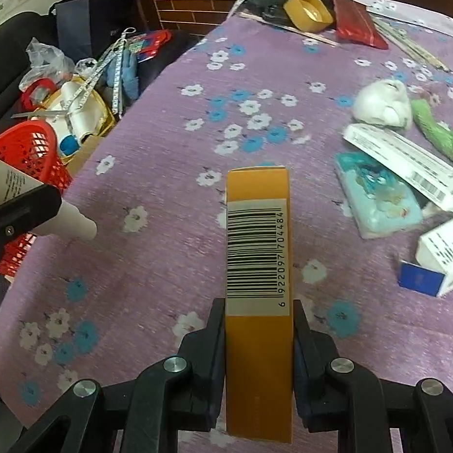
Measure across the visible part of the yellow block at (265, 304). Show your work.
Physical span ≈ 2.2 cm
Edge pixels: (226, 304), (292, 304)
Span in the image = 292 - 226 = 66 px
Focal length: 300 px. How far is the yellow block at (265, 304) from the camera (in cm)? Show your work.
Depth = focal length · physical span / span in the image = 300 · 2.2 / 66 = 10.0 cm
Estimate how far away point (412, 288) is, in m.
0.194
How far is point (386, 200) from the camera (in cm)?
20.6
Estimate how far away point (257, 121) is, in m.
0.294
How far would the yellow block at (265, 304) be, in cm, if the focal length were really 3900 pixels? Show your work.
Depth = focal length · physical span / span in the image = 3900 · 2.2 / 66 = 130.0 cm
